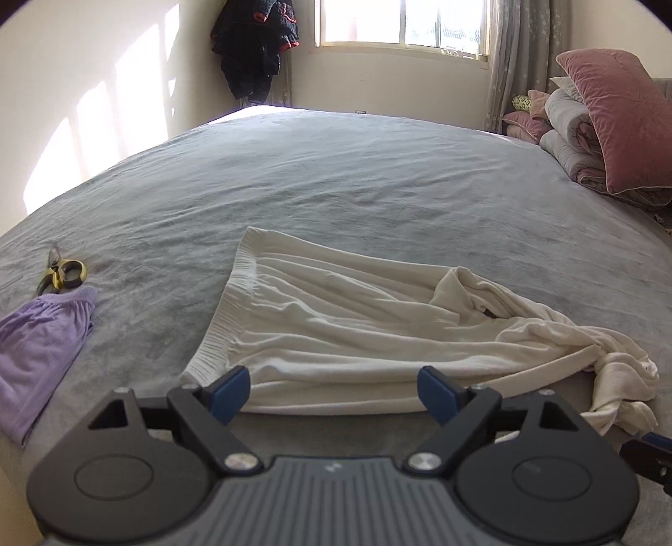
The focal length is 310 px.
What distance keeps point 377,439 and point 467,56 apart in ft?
8.969

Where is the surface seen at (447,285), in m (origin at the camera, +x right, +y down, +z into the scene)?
(0.109, -0.011, 0.290)

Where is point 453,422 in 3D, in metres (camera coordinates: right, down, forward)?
(0.032, 0.034, 0.075)

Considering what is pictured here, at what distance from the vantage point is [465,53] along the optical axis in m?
1.800

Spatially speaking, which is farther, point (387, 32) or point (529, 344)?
point (387, 32)

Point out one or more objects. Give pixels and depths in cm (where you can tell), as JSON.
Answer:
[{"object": "white trousers", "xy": [336, 331], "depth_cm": 25.5}, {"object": "elastic waistband", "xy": [229, 311], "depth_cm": 26.3}, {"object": "lilac garment", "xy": [42, 348]}, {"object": "grey bed", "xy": [336, 177], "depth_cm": 57.9}]

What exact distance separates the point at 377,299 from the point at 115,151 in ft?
5.923

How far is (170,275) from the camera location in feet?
1.086

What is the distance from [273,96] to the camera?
2.186 meters

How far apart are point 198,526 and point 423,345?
0.230 m

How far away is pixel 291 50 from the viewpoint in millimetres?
2004

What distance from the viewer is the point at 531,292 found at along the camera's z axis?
1.044 ft

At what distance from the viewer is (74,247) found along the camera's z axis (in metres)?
0.402

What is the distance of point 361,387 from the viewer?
22.6cm

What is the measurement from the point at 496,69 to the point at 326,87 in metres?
1.369

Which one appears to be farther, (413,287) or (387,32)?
(387,32)

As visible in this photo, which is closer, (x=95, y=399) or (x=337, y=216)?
(x=95, y=399)

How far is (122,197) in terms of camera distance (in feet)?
1.804
